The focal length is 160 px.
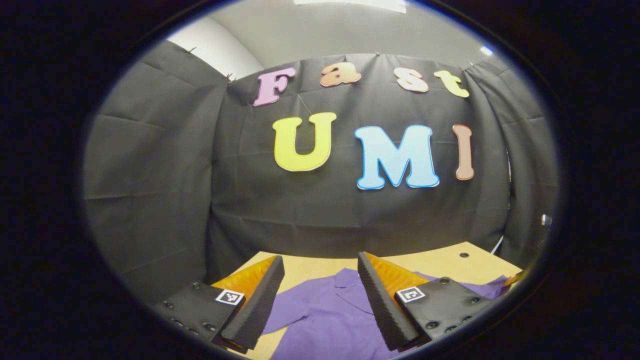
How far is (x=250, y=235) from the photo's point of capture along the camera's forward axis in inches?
33.89

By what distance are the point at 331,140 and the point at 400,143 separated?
13.51 inches

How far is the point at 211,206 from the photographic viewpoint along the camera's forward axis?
959mm

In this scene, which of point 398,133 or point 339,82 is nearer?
point 398,133

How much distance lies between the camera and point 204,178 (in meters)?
0.94

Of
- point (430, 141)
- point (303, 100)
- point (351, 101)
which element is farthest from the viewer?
point (303, 100)

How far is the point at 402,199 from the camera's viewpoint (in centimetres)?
64.8

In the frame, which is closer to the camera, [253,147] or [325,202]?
[325,202]

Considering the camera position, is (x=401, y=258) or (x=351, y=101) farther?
(x=351, y=101)

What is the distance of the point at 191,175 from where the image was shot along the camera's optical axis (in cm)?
82.5

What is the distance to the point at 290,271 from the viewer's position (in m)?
0.59

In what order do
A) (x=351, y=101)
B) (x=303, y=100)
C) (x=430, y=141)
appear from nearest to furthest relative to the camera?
(x=430, y=141) < (x=351, y=101) < (x=303, y=100)

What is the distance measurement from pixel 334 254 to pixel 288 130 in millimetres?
808

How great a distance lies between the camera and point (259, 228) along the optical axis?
0.84m

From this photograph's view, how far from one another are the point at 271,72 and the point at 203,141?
83.4 centimetres

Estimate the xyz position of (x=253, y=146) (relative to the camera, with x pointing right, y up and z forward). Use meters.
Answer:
(-0.411, 0.260, 0.914)

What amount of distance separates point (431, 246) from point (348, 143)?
75.4cm

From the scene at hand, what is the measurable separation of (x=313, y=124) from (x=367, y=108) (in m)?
0.31

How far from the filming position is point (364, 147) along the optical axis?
71.3cm

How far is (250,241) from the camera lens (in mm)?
860

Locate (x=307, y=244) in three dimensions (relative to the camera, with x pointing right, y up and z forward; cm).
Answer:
(-6.4, -35.9, 76.8)

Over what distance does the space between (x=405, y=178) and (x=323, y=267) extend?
0.59 metres

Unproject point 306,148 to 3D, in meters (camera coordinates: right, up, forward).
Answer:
(-0.069, 0.206, 0.826)
